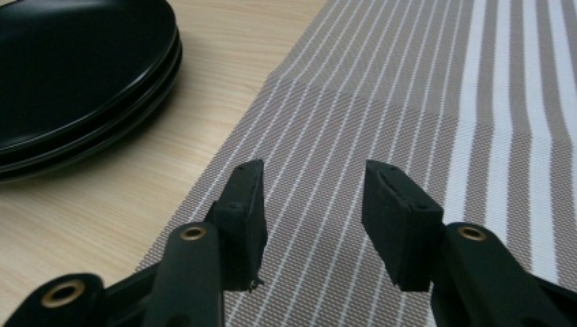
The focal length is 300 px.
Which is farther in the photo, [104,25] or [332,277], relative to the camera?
[104,25]

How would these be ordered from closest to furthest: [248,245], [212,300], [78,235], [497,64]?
[212,300] → [248,245] → [78,235] → [497,64]

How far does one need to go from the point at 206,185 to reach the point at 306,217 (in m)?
0.070

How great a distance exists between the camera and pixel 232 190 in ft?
0.273

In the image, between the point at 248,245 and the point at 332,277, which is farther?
the point at 332,277

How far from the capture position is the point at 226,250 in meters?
0.075

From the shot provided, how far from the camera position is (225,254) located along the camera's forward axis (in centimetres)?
7.5

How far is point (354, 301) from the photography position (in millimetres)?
150

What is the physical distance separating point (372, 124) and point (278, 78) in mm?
92

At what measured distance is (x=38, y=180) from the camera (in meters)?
0.209

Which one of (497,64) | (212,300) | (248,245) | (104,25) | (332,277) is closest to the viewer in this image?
(212,300)

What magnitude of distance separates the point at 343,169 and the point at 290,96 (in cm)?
8.2

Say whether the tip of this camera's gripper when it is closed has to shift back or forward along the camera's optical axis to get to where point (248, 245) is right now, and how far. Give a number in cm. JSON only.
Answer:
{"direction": "back", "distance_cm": 3.7}

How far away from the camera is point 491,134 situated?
0.206 m

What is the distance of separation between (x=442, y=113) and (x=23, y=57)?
35.4 cm

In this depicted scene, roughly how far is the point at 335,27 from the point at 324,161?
169mm

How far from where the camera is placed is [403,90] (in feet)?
0.778

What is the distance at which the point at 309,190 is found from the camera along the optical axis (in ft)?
0.623

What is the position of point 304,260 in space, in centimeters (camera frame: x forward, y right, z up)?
(16.3, 0.9, -5.3)

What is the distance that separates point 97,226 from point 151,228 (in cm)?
3.6

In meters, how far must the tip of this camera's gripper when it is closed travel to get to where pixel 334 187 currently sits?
0.080

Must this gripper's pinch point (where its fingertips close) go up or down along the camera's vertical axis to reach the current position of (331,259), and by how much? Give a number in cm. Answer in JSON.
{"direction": "down", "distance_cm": 4.4}

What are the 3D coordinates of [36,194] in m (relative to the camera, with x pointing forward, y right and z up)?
(0.202, -0.173, -0.021)

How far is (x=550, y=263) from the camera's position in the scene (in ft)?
0.509

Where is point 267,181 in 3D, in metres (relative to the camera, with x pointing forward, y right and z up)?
(0.195, -0.013, -0.012)

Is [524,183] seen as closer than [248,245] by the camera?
No

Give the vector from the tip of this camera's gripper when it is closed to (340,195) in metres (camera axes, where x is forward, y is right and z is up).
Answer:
(0.074, 0.025, -0.011)
